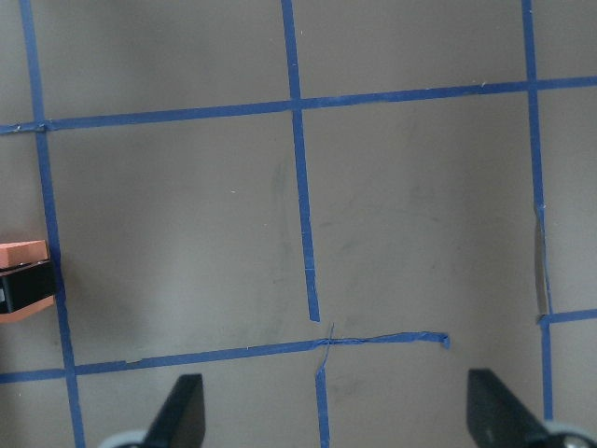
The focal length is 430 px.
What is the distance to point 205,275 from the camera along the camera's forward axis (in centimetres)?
42.3

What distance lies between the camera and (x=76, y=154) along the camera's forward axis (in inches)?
16.06

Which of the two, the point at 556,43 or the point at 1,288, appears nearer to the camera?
the point at 1,288

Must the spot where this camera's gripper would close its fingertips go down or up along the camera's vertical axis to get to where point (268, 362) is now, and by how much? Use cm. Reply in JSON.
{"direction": "down", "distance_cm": 7.9}

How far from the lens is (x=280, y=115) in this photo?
0.415 meters

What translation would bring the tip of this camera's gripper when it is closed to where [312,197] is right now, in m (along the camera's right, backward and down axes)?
(0.001, -0.262, -0.085)

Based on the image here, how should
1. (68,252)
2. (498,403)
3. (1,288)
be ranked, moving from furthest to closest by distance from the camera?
(68,252) > (1,288) > (498,403)

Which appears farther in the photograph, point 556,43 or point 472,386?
point 556,43

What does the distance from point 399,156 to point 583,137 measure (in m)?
0.187

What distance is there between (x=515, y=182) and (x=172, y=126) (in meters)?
0.340

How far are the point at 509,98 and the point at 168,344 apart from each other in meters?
0.414

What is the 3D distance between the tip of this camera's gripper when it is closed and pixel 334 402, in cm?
30.6

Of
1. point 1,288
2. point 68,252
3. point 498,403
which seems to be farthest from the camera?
point 68,252

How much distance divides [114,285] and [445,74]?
14.97 inches

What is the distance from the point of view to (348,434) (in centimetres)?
44.4

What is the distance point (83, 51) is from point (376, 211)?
0.314m

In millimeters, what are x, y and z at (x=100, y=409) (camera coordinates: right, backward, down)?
(-198, -428, 182)

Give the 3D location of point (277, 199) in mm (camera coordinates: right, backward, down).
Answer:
(-22, -421, -26)

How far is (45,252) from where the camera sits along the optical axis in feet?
1.346

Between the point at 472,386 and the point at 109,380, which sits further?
the point at 109,380

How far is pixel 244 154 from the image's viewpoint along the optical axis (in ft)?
1.365

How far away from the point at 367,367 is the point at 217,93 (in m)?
0.307

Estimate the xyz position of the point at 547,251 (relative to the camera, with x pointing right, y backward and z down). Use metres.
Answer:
(0.251, -0.439, 0.026)

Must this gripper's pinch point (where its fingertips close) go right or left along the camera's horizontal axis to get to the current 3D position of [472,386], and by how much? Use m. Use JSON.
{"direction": "right", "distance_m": 0.044}

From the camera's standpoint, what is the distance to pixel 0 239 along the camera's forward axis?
41.1cm

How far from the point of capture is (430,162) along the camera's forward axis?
0.426 m

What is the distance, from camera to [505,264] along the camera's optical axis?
438 millimetres
